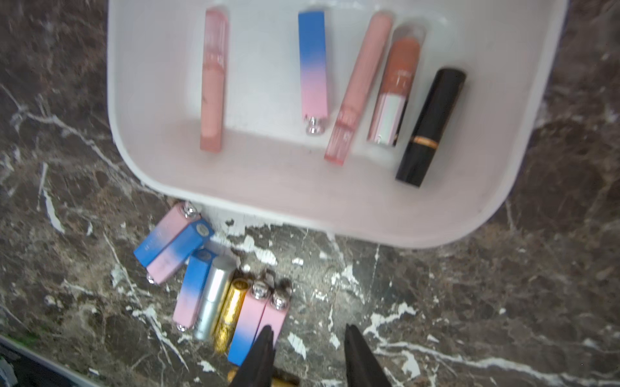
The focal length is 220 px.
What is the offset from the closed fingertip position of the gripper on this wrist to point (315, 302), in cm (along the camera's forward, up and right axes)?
(11.4, -4.7, 0.7)

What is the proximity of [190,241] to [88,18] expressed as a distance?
226mm

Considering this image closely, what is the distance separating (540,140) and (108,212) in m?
0.402

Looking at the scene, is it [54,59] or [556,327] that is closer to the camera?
[556,327]

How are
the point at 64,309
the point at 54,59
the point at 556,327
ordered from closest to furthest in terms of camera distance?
1. the point at 556,327
2. the point at 54,59
3. the point at 64,309

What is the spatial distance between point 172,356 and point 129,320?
6.3 cm

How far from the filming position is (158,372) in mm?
254

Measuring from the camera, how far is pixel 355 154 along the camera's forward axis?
182 mm

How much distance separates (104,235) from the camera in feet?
0.790

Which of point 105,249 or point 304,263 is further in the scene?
point 105,249

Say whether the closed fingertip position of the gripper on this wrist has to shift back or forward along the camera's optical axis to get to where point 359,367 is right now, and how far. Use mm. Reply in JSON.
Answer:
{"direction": "back", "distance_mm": 28}

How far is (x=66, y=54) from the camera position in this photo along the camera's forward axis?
22.0 centimetres

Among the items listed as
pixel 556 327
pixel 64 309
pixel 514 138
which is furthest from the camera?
pixel 64 309

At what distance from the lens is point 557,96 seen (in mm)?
157

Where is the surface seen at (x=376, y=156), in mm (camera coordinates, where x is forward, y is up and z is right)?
(179, 29, 56)

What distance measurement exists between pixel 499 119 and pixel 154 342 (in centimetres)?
36.7

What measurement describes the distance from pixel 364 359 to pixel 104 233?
0.976ft

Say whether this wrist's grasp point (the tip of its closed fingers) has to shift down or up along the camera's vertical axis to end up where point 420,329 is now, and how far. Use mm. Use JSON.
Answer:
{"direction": "down", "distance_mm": 63}

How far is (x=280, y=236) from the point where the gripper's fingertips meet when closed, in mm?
115

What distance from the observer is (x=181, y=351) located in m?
0.244

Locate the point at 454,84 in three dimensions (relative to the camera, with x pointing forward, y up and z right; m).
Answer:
(0.148, 0.069, 0.100)

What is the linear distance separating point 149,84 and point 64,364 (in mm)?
360

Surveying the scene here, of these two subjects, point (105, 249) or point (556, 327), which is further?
point (105, 249)

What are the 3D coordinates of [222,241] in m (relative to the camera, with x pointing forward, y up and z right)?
(0.217, -0.045, -0.085)

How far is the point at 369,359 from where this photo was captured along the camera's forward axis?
0.069 metres

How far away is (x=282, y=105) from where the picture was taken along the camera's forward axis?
187mm

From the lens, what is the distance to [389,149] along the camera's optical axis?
0.177 m
